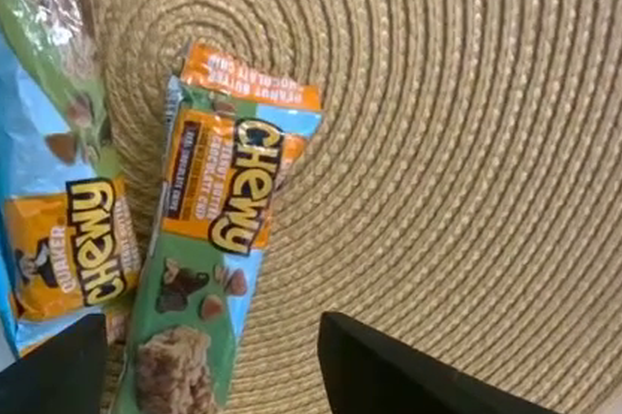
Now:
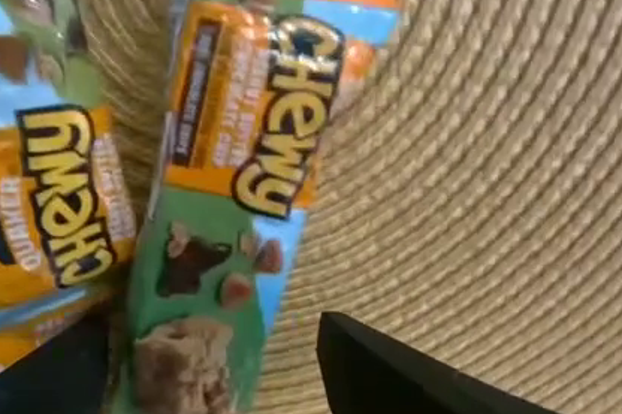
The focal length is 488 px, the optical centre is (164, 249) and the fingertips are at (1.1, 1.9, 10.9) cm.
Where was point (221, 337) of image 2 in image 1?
[202, 343]
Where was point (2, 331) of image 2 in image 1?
[42, 337]
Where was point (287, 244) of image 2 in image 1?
[248, 274]
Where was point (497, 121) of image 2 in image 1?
[402, 185]
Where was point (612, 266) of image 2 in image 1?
[498, 292]
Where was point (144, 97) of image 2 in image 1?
[145, 169]
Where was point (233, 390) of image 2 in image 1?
[212, 385]
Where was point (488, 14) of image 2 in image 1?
[388, 112]
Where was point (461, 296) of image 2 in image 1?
[387, 315]
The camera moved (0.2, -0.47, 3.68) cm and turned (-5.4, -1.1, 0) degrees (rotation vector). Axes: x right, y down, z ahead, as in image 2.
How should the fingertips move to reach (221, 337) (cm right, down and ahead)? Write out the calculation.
Match in image 1: (202, 343)
Lens distortion: small
Corrected for the turn = (202, 343) rotated by (5.4, 1.1, 0) degrees = (211, 296)
Parallax in y = 296 - 337 = -41 px
Pixels from centre = 296 - 249 = 47 px
Depth = (focal length × move down - pixels from centre × move ahead) / parallax = (488 × (-0.47) - 47 × 3.68) / (-41) = (-229.36 - 172.96) / (-41) = -402.32 / (-41) = 9.8 cm
Right of the camera = (x - centre x) × depth / focal length = (221 - 164) × 9.8 / 488 = 1.1 cm
Down from the camera = (y - centre y) × depth / focal length = (337 - 249) × 9.8 / 488 = 1.8 cm
Offset = (right, down, depth) - fingertips = (1.1, 1.8, 9.8) - (1.1, 1.9, 10.9) = (0.0, -0.1, -1.1) cm
Would the fingertips close on that exact spot? yes
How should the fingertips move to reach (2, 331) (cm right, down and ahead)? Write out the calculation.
Match in image 1: (42, 337)
Lens distortion: small
Corrected for the turn = (42, 337) rotated by (5.4, 1.1, 0) degrees = (53, 290)
Parallax in x = 53 - 2 = 51 px
Pixels from centre = 53 - 164 = -111 px
Depth = (focal length × move right - pixels from centre × move ahead) / parallax = (488 × 0.2 - (-111) × 3.68) / 51 = (97.6 - (-408.48)) / 51 = 506.08 / 51 = 9.9 cm
Right of the camera = (x - centre x) × depth / focal length = (2 - 164) × 9.9 / 488 = -3.3 cm
Down from the camera = (y - centre y) × depth / focal length = (331 - 249) × 9.9 / 488 = 1.7 cm
Offset = (right, down, depth) - fingertips = (-3.3, 1.7, 9.9) - (1.1, 1.9, 10.9) = (-4.4, -0.2, -1.0) cm
Would the fingertips close on that exact spot? maybe
